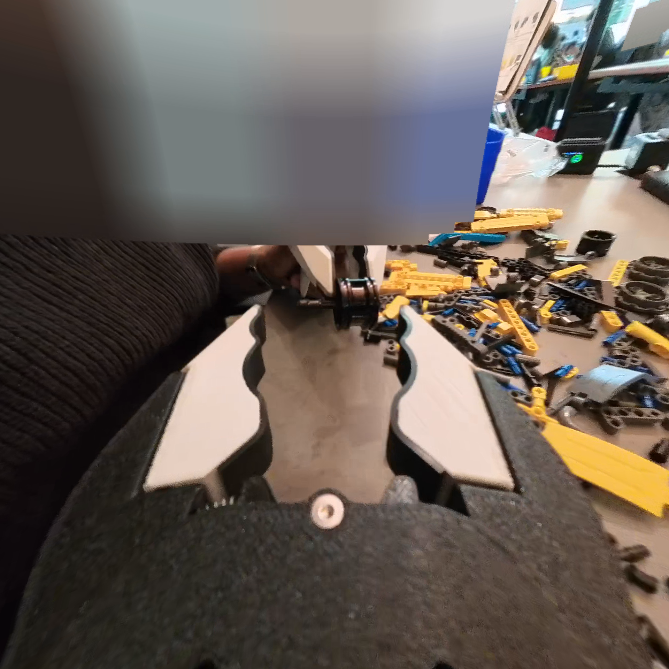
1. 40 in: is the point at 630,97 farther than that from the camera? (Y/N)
Y.
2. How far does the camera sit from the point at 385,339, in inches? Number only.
10.5
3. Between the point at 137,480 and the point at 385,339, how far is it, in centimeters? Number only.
22.6
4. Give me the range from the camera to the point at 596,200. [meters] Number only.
0.440
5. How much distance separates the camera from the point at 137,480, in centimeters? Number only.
6.1
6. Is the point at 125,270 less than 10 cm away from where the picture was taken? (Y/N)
N.
